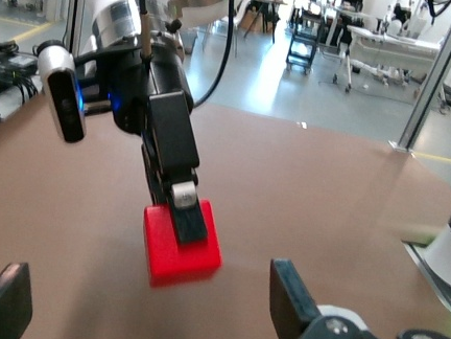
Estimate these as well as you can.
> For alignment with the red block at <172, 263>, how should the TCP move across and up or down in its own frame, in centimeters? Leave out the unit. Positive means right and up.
(1, -7)
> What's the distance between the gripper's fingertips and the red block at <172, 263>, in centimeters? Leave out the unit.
18
